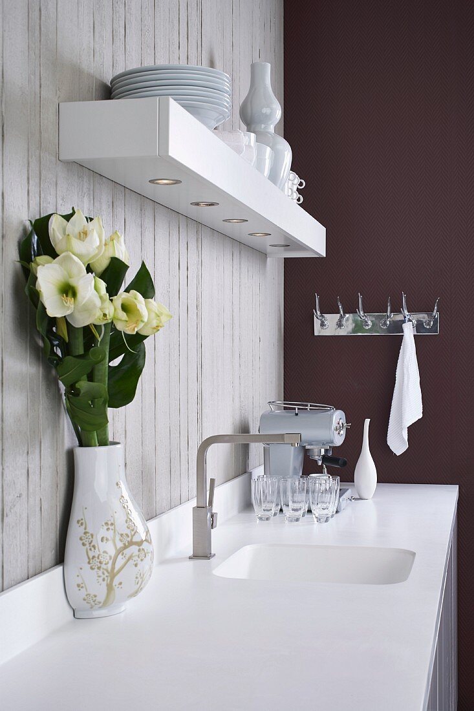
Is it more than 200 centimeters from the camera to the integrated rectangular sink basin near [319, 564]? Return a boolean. True
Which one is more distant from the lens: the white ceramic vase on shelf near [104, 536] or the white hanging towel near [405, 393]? The white hanging towel.
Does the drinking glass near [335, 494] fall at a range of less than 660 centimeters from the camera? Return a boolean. True
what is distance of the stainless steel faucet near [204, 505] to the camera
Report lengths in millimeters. Approx. 2822 millimeters.
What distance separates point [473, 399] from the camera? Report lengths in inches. Approx. 155.9 inches.
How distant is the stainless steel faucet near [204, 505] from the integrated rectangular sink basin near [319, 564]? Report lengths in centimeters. Approx. 32.5 centimeters.
